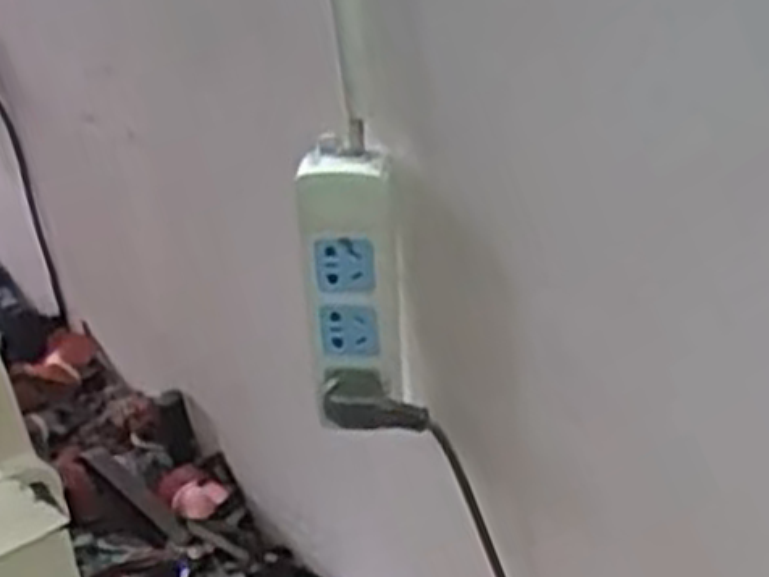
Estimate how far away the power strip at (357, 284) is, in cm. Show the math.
Endpoints: (338, 140), (366, 429)
True size ~ 16.8 cm
Apparent size = sqrt((366 - 338)**2 + (429 - 140)**2) = 290 px
Focal length ~ 1240 px
Distance from the camera = focal length * true size / apparent size = 1240 * 16.8 / 290 = 71.8 cm
